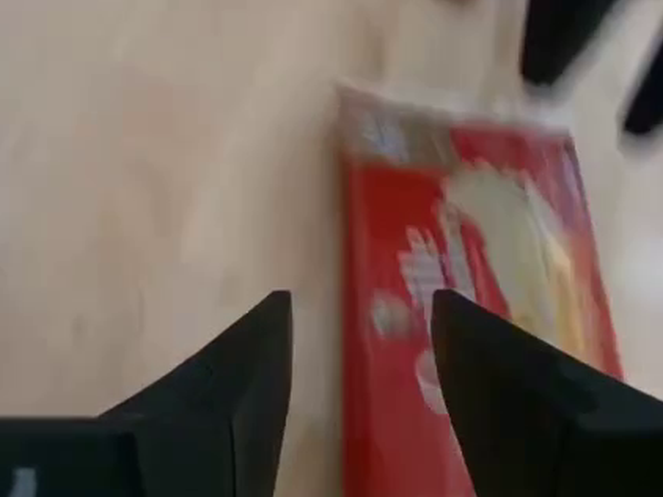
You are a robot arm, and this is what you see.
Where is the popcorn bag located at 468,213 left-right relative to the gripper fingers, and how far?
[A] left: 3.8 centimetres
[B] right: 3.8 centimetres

B

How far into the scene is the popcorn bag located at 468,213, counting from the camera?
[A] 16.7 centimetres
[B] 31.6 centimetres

A

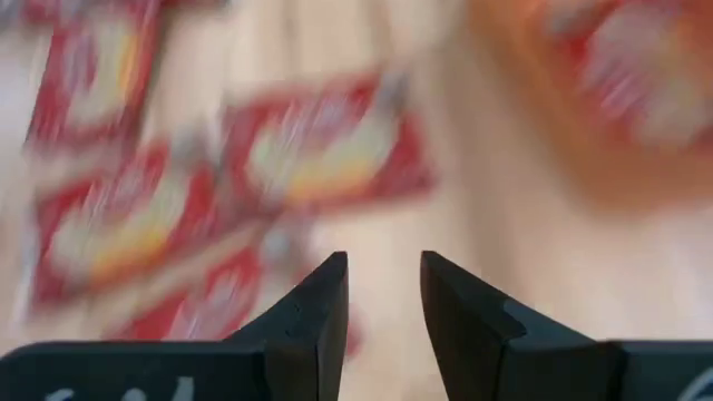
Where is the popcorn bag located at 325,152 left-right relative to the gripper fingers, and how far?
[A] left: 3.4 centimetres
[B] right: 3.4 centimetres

A

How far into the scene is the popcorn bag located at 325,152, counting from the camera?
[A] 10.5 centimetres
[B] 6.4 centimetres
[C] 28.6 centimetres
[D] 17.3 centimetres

C

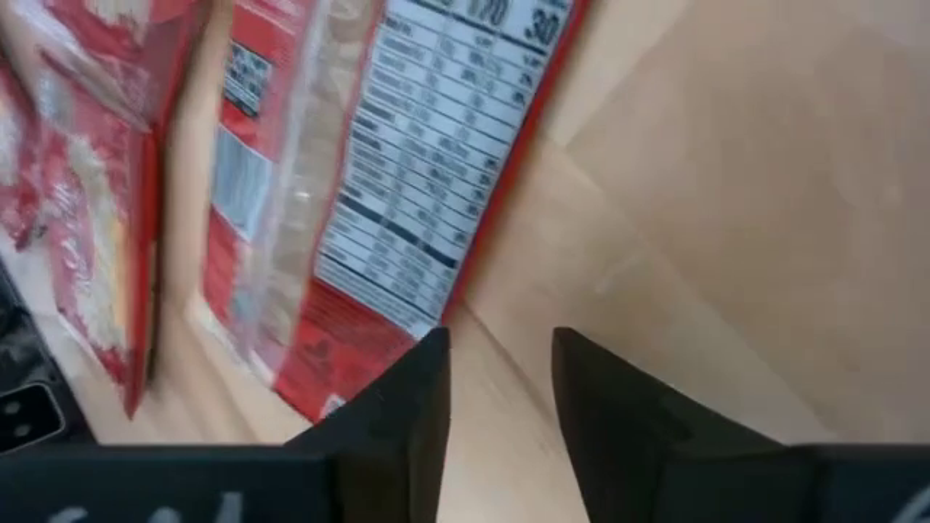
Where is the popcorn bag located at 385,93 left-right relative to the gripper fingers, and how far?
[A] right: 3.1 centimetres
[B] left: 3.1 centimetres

B

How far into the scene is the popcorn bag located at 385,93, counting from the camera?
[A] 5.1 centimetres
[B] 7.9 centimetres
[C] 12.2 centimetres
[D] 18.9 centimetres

C

